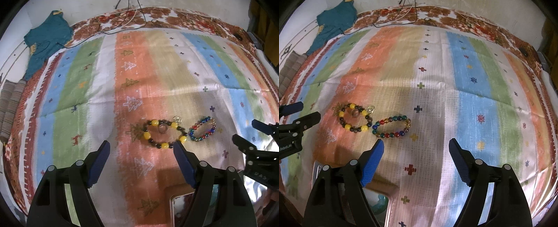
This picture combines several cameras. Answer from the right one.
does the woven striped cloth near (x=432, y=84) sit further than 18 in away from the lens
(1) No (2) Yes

(1)

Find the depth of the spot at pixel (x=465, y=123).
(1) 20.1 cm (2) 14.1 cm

(1)

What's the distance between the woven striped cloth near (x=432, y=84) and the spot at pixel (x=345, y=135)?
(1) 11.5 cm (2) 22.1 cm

(2)

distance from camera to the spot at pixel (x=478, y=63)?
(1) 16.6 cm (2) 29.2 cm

(2)

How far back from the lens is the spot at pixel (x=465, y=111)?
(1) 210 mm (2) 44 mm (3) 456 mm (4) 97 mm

(1)

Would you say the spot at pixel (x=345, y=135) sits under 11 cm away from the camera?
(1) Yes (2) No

(2)

